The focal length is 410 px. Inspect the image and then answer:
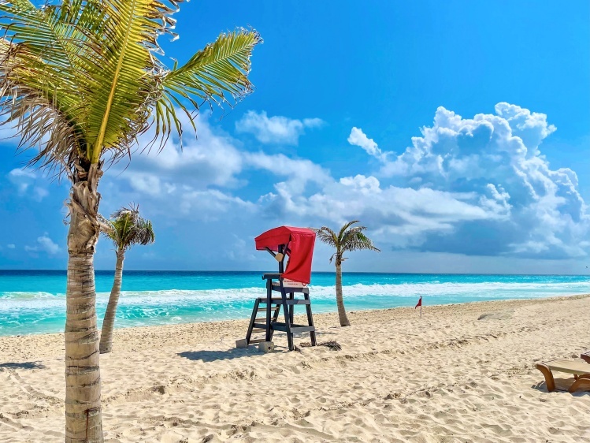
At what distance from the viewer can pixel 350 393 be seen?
639 cm

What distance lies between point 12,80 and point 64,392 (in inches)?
211

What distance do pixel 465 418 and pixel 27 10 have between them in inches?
244

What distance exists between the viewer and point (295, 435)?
4.70 metres

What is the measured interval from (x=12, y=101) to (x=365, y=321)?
1941 cm

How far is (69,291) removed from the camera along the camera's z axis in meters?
3.42

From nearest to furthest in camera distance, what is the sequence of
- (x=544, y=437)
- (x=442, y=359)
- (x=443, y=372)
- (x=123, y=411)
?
1. (x=544, y=437)
2. (x=123, y=411)
3. (x=443, y=372)
4. (x=442, y=359)

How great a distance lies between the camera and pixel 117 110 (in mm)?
3569

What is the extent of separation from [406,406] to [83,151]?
4983mm

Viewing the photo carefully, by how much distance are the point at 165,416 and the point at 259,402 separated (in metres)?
1.32

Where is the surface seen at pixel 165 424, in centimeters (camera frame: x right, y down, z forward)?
(-161, 253, 516)

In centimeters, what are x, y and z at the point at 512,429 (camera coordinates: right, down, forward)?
(251, 240, 479)

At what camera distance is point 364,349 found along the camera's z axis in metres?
10.1

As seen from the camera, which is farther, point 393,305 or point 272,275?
point 393,305

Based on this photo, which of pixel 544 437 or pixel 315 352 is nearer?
pixel 544 437

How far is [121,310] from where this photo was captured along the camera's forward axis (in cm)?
2777

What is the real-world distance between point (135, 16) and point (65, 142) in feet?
3.94

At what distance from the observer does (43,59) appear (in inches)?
133

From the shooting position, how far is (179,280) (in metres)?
75.3

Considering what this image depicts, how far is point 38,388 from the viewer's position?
7.02 metres

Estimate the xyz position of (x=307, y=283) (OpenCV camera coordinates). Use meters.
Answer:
(0.30, 1.49, 9.98)

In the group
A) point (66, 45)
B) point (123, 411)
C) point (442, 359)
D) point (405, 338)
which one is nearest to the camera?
point (66, 45)

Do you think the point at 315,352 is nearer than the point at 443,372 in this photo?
No
